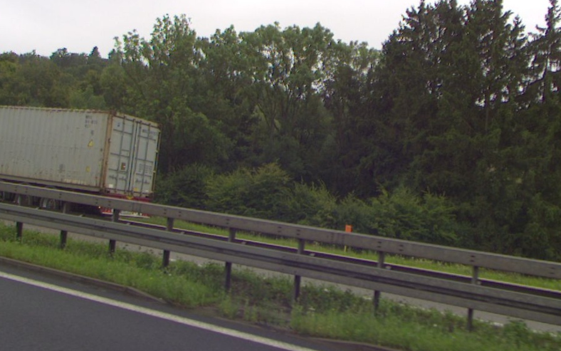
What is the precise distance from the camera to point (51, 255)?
11.2 metres

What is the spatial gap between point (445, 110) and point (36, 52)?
28.0 metres

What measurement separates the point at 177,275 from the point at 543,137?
39.6 m

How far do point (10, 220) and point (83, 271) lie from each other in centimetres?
315

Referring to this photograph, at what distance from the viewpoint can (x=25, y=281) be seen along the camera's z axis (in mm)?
9294

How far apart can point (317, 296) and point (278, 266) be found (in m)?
1.10

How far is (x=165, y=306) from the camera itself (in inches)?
361

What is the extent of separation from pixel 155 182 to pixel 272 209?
21495 millimetres

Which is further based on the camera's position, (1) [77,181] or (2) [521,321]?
(1) [77,181]

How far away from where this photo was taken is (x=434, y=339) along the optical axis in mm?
7585

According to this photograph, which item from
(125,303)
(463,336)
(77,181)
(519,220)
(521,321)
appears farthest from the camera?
(519,220)

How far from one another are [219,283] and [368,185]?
45780mm

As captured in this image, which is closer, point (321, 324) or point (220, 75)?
point (321, 324)

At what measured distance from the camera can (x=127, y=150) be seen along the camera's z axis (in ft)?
64.7

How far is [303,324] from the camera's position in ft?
26.7

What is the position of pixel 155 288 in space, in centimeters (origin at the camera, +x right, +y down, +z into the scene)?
(-196, 169, 959)

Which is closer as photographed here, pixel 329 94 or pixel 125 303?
pixel 125 303

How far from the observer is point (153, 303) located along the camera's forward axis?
9632 mm

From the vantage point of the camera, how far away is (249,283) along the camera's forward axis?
10683 millimetres

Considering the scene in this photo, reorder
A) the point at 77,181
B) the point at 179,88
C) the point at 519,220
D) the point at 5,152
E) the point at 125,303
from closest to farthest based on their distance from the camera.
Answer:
1. the point at 125,303
2. the point at 77,181
3. the point at 5,152
4. the point at 519,220
5. the point at 179,88

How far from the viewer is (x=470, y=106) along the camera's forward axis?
4899cm

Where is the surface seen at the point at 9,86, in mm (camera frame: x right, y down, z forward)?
(-16738, -5267, 38536)

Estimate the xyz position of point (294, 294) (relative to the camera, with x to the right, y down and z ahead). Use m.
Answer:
(0.22, 1.84, 9.79)
